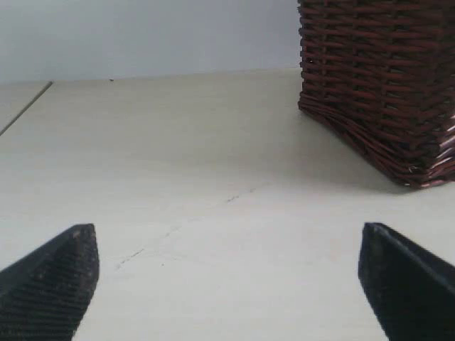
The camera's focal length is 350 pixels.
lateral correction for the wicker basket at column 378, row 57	right
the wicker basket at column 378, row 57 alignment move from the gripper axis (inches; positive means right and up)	[6.3, 1.5]
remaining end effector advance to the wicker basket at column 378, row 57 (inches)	11.4
